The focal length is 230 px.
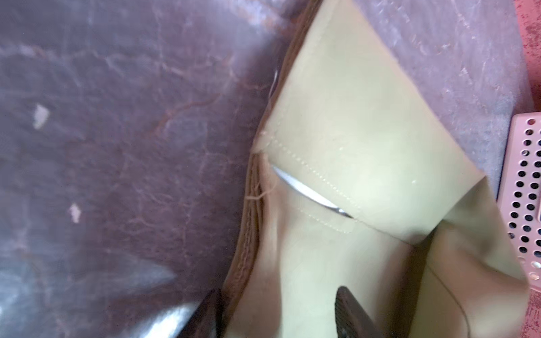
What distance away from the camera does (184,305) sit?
9.9 cm

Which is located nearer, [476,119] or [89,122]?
[89,122]

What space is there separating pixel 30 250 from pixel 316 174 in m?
0.11

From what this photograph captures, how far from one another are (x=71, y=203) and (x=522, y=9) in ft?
1.84

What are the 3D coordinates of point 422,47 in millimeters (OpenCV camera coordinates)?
(125, -94, 183)

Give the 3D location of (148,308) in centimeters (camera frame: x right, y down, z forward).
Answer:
(-4.8, 5.1, 9.2)

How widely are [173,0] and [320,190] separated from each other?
0.10 metres

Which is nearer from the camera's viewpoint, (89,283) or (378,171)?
(89,283)

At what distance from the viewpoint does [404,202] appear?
15.7 centimetres

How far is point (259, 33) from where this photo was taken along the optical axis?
10.5 cm

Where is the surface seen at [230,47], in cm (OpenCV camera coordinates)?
(-1.7, -4.9, 9.9)

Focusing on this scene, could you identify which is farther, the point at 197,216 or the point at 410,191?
the point at 410,191

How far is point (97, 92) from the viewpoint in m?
0.08

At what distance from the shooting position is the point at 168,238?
0.09 metres

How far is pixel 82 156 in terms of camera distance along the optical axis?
0.08 metres

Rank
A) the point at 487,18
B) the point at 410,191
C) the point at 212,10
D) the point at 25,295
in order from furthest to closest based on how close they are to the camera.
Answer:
the point at 487,18, the point at 410,191, the point at 212,10, the point at 25,295

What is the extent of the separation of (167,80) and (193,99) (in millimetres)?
11

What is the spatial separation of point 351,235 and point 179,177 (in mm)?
105

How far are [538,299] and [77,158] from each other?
0.93 metres

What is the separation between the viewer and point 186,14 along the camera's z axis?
0.290 ft

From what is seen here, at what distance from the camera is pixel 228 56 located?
9.9 centimetres

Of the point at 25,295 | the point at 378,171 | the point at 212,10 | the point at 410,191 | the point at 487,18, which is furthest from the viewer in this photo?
the point at 487,18

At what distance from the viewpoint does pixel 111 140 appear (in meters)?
0.08
